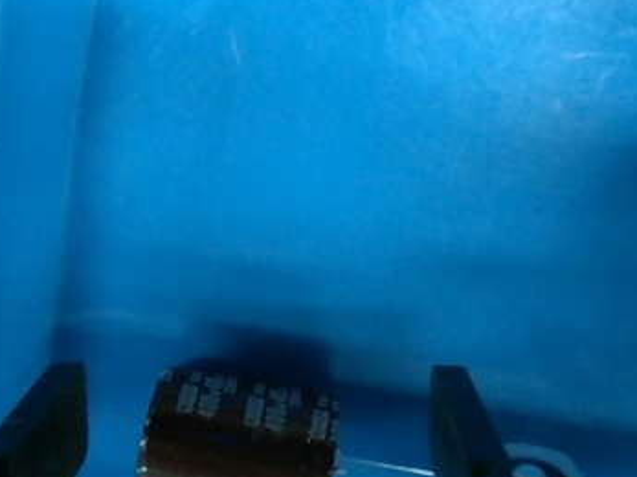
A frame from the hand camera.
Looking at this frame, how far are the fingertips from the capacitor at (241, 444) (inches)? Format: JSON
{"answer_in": 0.4}
